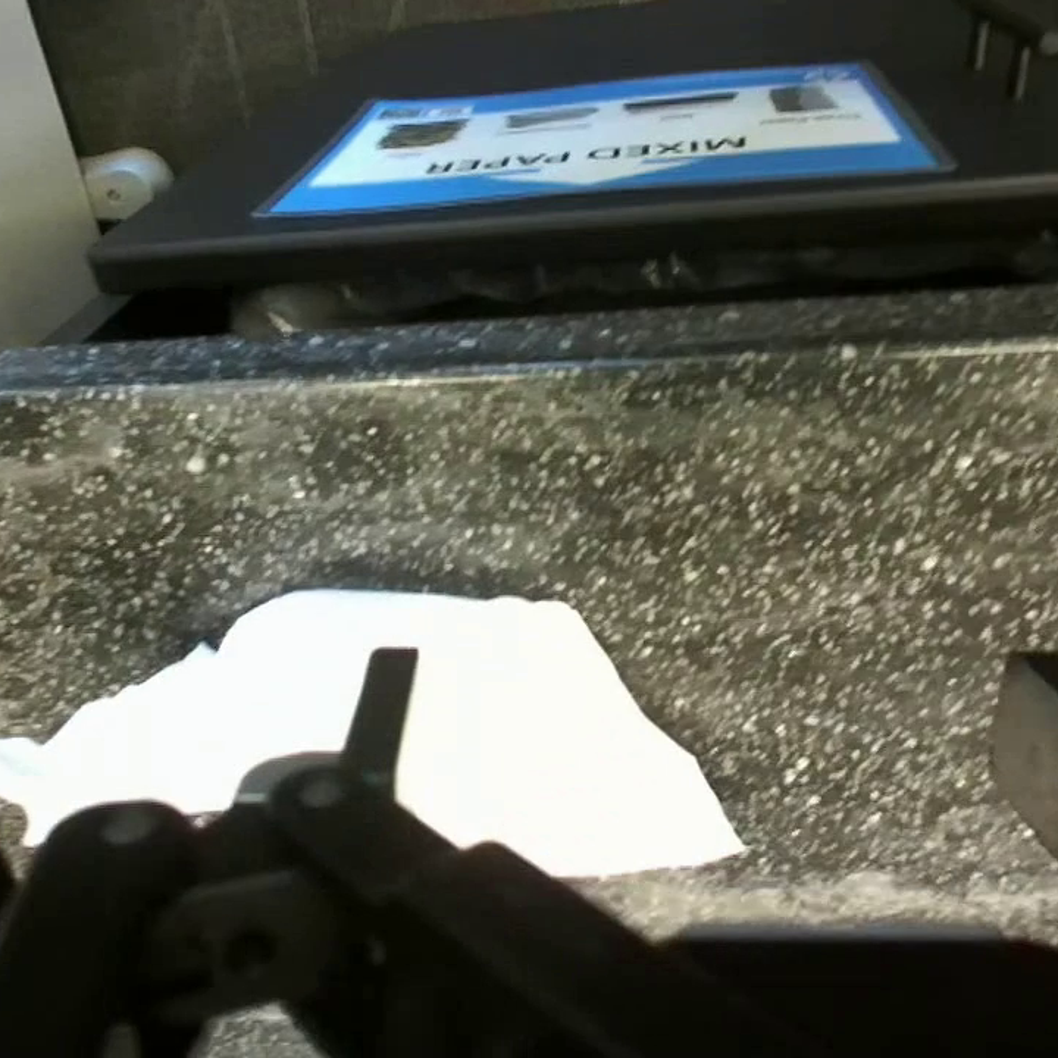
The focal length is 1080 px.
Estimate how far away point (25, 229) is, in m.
0.991
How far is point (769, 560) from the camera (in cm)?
30.0
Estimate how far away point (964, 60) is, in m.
0.575
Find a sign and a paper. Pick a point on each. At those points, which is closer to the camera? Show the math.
Sign: at (794, 122), depth ≈ 50.5 cm
Paper: at (545, 773), depth ≈ 32.1 cm
Depths: 32.1 < 50.5
Answer: paper
